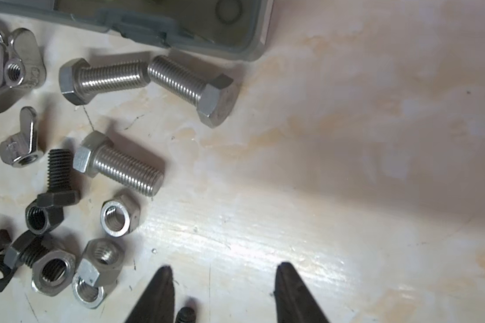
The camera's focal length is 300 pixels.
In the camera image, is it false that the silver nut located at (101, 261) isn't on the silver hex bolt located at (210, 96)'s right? No
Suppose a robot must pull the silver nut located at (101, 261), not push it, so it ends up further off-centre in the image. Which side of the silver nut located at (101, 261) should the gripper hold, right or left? Left
